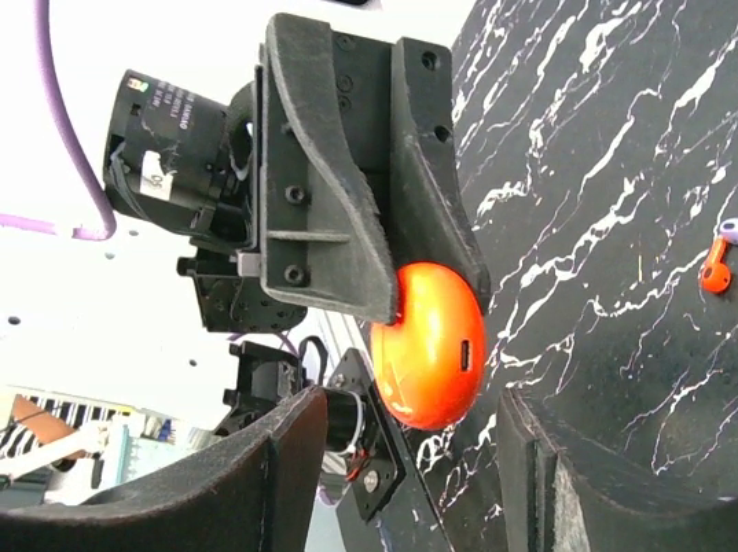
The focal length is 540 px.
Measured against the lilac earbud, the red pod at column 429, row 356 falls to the left in the image.
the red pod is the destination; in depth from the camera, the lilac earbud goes closer
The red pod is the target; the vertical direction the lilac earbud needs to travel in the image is down.
